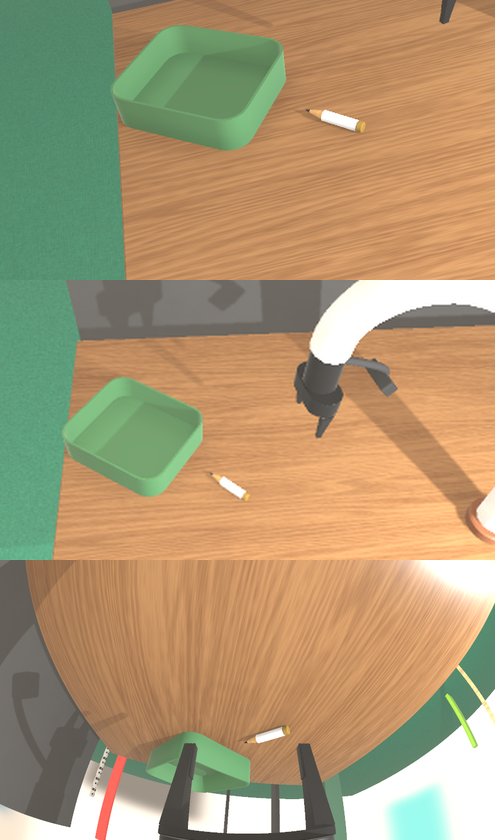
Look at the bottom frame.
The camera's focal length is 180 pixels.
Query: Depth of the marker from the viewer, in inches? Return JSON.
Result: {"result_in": 11.9}
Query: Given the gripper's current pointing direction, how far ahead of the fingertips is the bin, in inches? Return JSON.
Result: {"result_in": 3.0}
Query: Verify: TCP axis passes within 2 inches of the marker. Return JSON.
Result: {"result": false}
